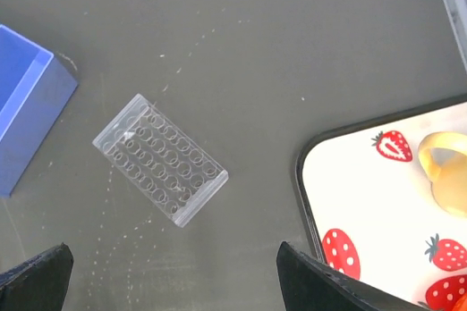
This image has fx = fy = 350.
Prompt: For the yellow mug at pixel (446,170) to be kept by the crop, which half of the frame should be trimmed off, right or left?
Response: left

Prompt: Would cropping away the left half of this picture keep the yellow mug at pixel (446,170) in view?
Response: yes

